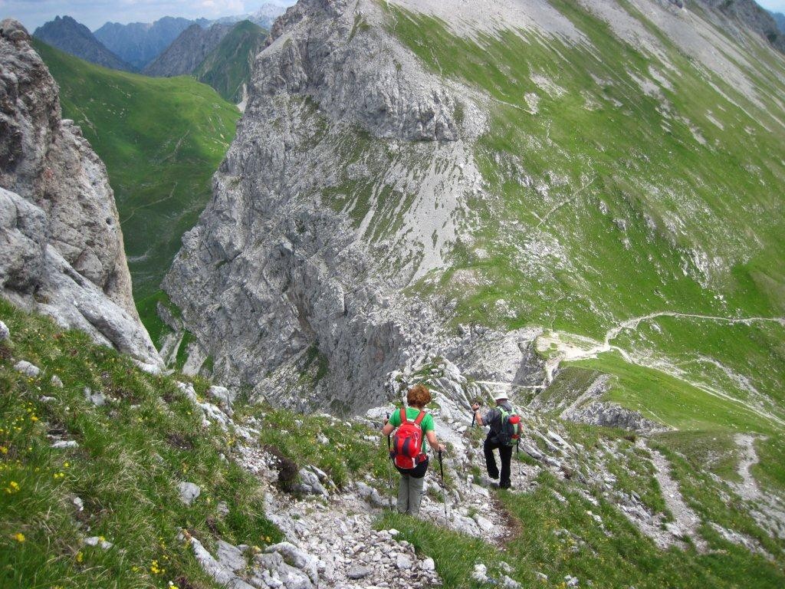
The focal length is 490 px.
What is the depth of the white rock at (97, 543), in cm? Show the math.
Endpoints: (84, 538), (112, 545)
True size ≈ 35.9 cm
Size in the image = √((112 − 84)² + (545 − 538)²) = 29 px
Distance from the camera = focal length × true size / size in the image = 490 × 35.9 / 29 = 606.6 cm
